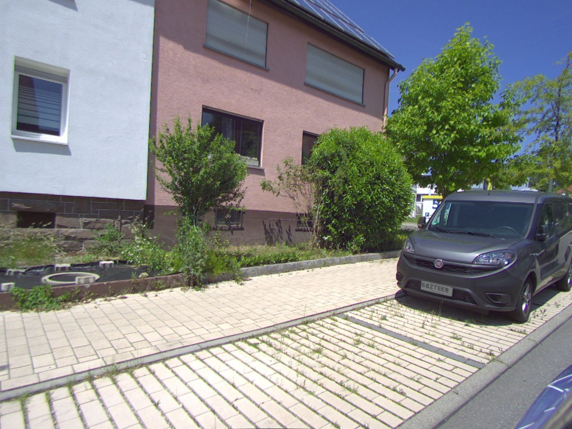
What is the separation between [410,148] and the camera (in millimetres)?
12960

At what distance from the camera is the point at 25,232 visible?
6.51 meters

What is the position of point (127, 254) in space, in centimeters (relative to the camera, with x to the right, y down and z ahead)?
(-294, 71, 650)

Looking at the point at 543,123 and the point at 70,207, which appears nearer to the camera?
the point at 70,207

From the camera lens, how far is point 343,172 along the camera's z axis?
8.75 meters

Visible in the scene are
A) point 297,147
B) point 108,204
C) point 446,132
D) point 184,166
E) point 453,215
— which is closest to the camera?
point 184,166

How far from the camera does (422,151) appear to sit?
1274cm

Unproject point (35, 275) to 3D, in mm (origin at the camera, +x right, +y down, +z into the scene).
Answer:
(-3947, 929, 5469)

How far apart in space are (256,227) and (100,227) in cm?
409

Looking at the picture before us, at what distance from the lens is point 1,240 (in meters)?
6.25

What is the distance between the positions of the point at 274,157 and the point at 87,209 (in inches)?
204

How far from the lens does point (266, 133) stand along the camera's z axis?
10233mm

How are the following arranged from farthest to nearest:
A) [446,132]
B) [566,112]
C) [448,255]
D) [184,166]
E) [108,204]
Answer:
1. [446,132]
2. [566,112]
3. [108,204]
4. [184,166]
5. [448,255]

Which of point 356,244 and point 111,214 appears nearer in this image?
point 111,214

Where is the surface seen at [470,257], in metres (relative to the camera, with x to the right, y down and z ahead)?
(2.43, 0.55, 4.77)

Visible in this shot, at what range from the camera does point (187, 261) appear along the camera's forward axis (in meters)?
5.55

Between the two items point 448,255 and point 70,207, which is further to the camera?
point 70,207

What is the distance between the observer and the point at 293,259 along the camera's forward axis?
24.3 feet

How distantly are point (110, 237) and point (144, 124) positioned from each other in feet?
8.22

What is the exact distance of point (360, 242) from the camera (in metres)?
9.14

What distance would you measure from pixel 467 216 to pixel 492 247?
8.42ft

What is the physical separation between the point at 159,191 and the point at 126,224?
40.7 inches

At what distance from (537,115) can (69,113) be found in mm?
10852
